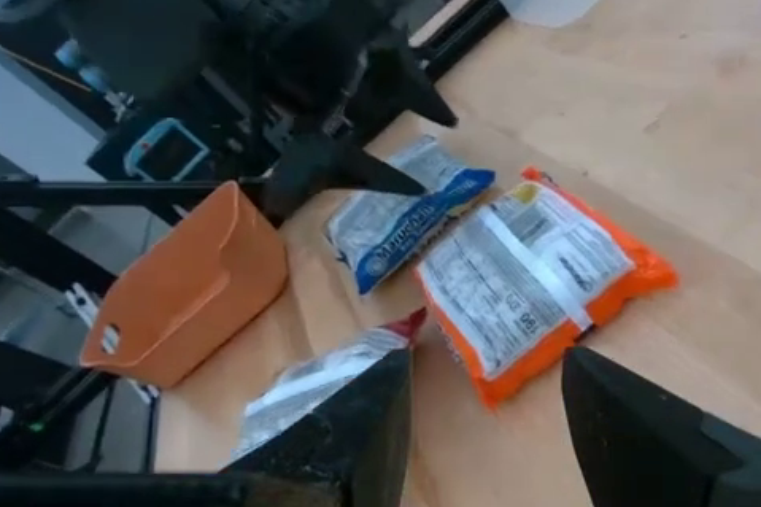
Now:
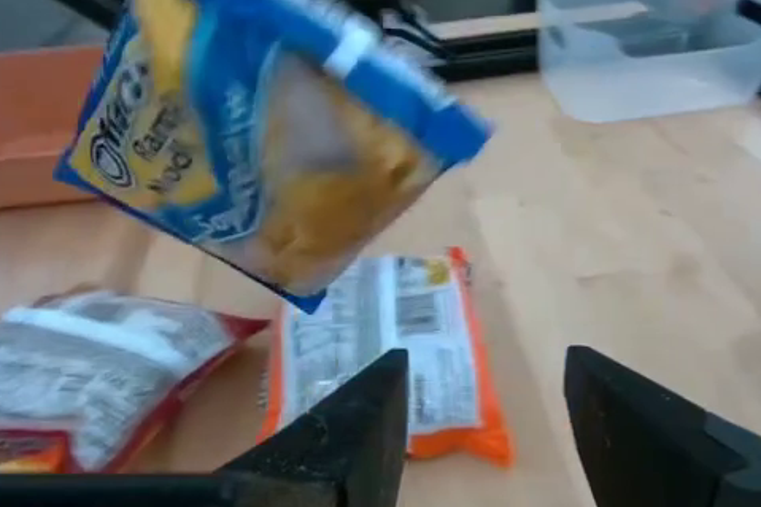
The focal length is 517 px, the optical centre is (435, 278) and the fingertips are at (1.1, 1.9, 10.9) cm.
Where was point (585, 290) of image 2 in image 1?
[655, 133]
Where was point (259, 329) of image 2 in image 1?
[422, 320]
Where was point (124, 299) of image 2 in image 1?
[311, 359]
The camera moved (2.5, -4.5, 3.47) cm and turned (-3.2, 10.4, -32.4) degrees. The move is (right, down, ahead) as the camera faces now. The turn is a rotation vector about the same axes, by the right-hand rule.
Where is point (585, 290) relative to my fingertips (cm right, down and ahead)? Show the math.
Match in image 1: (655, 133)
Lens distortion: small
With the camera's turn undone = (655, 133) rotated by (3.2, -10.4, 32.4) degrees = (604, 222)
Shift in y = 222 - 290 = -68 px
Pixels from centre = 222 - 278 = -56 px
Depth = (focal length * move down - pixels from centre * move ahead) / shift = (517 * (-4.5) - (-56) * 3.47) / (-68) = (-2326.5 - (-194.32)) / (-68) = -2132.18 / (-68) = 31.4 cm
Right of the camera = (x - centre x) * depth / focal length = (585 - 435) * 31.4 / 517 = 9.1 cm
Down from the camera = (y - centre y) * depth / focal length = (290 - 278) * 31.4 / 517 = 0.7 cm
From the fingertips = (right, down, depth) - fingertips = (9.1, 0.7, 31.4) - (1.1, 1.9, 10.9) = (8.0, -1.2, 20.5) cm
Is that point where the fingertips would close? no
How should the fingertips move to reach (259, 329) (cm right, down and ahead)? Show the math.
Match in image 1: (422, 320)
Lens distortion: small
With the camera's turn undone = (422, 320) rotated by (3.2, -10.4, 32.4) degrees = (319, 253)
Shift in y = 253 - 329 = -76 px
Pixels from centre = 253 - 278 = -25 px
Depth = (focal length * move down - pixels from centre * move ahead) / shift = (517 * (-4.5) - (-25) * 3.47) / (-76) = (-2326.5 - (-86.75)) / (-76) = -2239.75 / (-76) = 29.5 cm
Right of the camera = (x - centre x) * depth / focal length = (259 - 435) * 29.5 / 517 = -10.0 cm
Down from the camera = (y - centre y) * depth / focal length = (329 - 278) * 29.5 / 517 = 2.9 cm
From the fingertips = (right, down, depth) - fingertips = (-10.0, 2.9, 29.5) - (1.1, 1.9, 10.9) = (-11.1, 1.0, 18.6) cm
Is that point where the fingertips would close? no
